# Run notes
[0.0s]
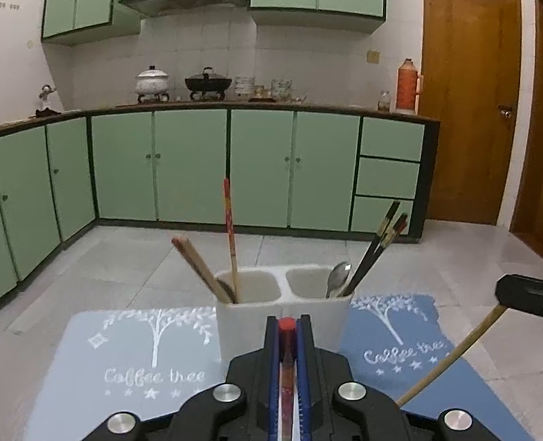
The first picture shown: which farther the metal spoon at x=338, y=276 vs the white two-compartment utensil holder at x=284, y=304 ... The metal spoon
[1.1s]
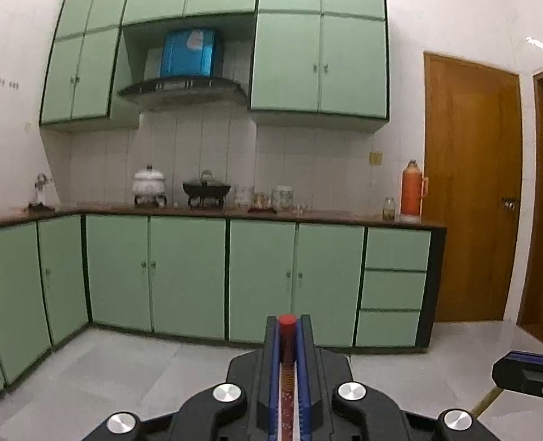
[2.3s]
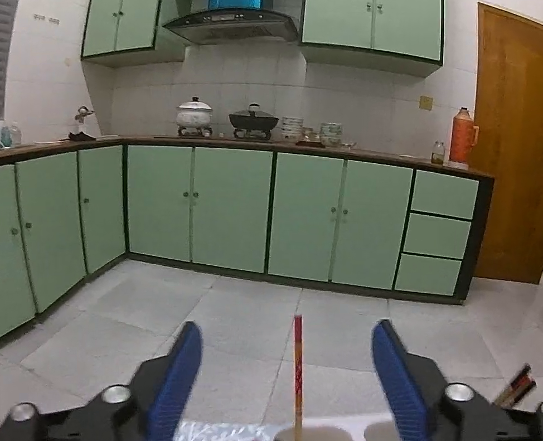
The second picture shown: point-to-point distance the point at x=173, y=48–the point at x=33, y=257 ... 1.5 m
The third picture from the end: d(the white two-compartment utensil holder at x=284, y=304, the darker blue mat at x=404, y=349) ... 0.2 m
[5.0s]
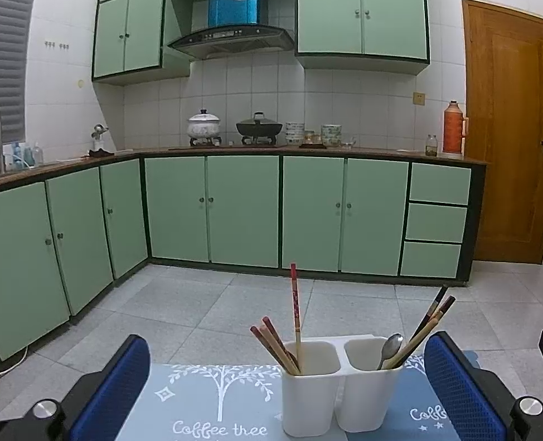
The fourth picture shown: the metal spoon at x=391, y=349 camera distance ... 0.4 m
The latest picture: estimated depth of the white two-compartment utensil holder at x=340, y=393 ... 0.4 m
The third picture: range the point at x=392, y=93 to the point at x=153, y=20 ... 1.6 m
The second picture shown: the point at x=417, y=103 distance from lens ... 2.2 m
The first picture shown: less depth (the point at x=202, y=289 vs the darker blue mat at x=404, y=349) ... The darker blue mat at x=404, y=349
